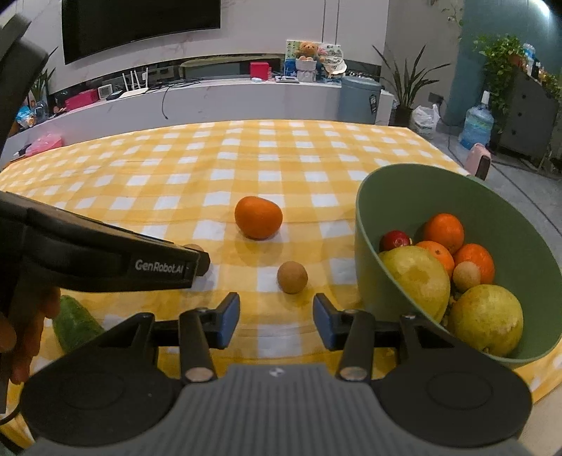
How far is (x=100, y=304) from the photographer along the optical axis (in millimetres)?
185

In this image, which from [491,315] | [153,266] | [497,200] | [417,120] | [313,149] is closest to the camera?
[153,266]

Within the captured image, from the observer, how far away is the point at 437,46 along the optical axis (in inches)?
56.90

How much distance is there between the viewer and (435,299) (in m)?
0.137

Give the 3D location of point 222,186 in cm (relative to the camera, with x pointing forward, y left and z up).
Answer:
(32.0, 6.9, 6.2)

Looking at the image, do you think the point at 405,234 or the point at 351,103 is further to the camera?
the point at 351,103

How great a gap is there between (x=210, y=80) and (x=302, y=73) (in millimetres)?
644

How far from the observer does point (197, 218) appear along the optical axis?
27.2cm

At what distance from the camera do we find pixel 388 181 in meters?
0.211

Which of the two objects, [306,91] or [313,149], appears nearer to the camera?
[313,149]

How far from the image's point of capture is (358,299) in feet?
0.650

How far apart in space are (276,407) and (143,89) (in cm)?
196.4

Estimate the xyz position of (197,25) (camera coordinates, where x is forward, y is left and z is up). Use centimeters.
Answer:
(123.7, 52.1, 137.4)

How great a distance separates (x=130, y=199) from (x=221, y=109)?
145.8 cm

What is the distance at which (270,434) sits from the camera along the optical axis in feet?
0.124

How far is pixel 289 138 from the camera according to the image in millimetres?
452

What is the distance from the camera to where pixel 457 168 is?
41.5 cm

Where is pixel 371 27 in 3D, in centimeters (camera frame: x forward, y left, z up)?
(139.7, -69.1, 154.6)

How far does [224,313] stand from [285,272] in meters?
0.096

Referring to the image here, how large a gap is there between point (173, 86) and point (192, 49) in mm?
318

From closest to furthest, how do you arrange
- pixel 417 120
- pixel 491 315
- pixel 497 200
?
pixel 491 315, pixel 497 200, pixel 417 120

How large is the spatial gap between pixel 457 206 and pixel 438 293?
13.7 cm

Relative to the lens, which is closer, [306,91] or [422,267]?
[422,267]
